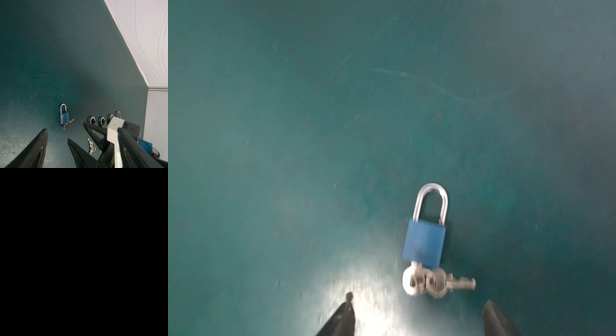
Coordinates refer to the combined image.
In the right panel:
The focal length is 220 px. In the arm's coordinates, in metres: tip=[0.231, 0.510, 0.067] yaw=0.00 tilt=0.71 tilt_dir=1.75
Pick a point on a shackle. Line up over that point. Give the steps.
Shackle: at (417, 204)
Spot straight below the gripper: (428, 292)
Error right in the picture: about -0.006 m
Error up in the picture: about 0.052 m
Picture right, in the arm's axes = (cos(yaw), sin(yaw)) = (cos(0.00), sin(0.00)) = (1.000, 0.000)
Picture up, in the arm's axes = (-sin(yaw), cos(yaw)) = (0.000, 1.000)
Move = error right * picture right + error up * picture up = -0.006 * (1.000, 0.000) + 0.052 * (0.000, 1.000) = (-0.006, 0.052) m
New position = tip + move = (0.231, 0.510) + (-0.006, 0.052) = (0.225, 0.562) m
Length of the move = sqrt((-0.006)^2 + 0.052^2) = 0.052 m
Lined up already (within 0.02 m)? 0.052 >= 0.02, so no
